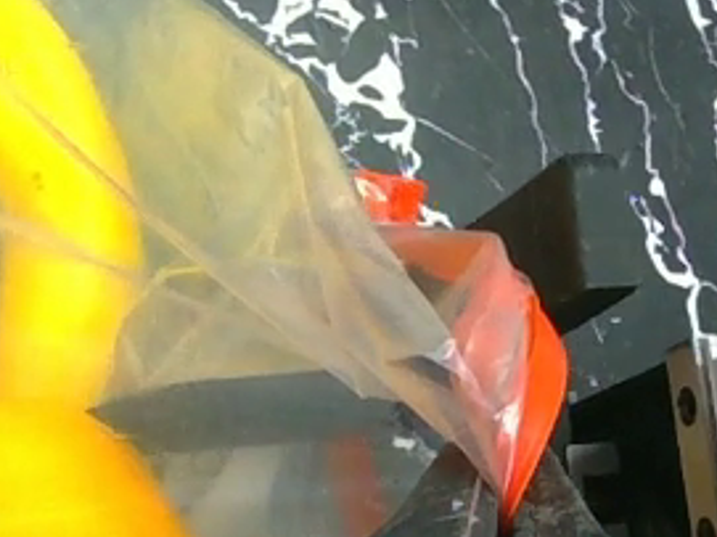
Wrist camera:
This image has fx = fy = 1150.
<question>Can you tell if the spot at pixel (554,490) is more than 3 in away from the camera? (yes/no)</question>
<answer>yes</answer>
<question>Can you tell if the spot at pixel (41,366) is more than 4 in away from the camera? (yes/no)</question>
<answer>yes</answer>
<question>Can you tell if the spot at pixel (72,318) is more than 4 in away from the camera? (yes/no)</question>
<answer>yes</answer>
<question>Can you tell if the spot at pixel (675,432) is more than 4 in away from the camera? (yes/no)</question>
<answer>yes</answer>
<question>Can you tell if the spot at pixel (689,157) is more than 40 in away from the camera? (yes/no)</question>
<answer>no</answer>
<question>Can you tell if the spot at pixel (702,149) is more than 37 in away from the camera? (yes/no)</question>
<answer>no</answer>
